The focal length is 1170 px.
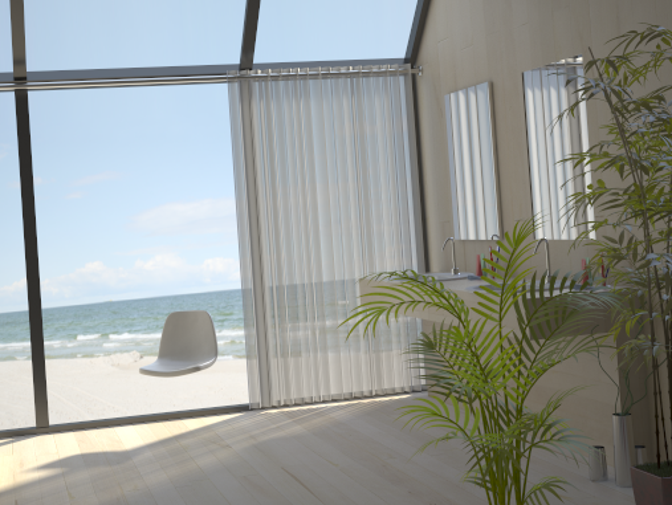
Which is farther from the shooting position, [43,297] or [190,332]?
[43,297]

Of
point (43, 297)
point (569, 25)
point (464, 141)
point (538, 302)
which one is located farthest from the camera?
point (43, 297)

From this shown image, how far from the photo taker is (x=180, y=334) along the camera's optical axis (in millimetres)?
6903

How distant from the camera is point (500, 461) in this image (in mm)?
3464

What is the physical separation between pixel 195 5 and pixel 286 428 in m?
11.8

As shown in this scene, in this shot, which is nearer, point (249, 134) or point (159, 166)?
point (249, 134)

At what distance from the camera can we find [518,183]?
620 centimetres

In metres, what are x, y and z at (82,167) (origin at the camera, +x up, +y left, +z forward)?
(1.24, 3.71, 17.06)

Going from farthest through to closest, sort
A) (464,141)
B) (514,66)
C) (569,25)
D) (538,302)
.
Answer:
1. (464,141)
2. (514,66)
3. (569,25)
4. (538,302)

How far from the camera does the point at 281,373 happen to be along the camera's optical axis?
23.9ft

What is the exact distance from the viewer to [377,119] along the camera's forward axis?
24.4ft

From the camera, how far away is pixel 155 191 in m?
17.3

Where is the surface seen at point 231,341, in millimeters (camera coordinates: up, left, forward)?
(-1312, 1558, 17460)

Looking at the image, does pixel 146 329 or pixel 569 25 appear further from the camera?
pixel 146 329

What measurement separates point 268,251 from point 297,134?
0.75 m

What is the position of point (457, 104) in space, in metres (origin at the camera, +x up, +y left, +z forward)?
(0.87, -0.71, 6.85)

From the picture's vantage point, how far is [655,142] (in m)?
3.71

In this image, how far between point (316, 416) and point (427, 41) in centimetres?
241

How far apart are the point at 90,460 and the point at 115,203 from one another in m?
11.4

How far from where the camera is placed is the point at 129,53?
56.3ft

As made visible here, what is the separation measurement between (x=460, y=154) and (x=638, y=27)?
6.70 ft

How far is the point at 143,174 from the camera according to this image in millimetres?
17229

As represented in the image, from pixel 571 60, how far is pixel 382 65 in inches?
84.6
